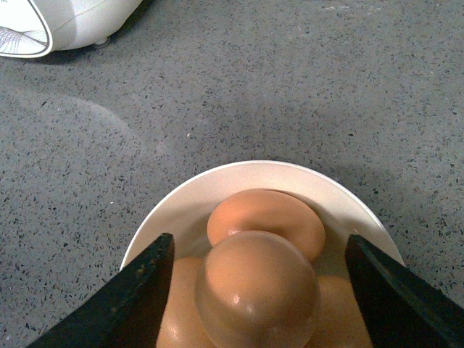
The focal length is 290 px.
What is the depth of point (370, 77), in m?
0.21
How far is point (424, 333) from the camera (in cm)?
6.3
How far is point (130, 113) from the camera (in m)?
0.23
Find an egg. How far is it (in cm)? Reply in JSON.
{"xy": [274, 212], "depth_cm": 12.9}
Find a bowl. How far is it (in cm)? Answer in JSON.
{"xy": [181, 214], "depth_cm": 13.9}
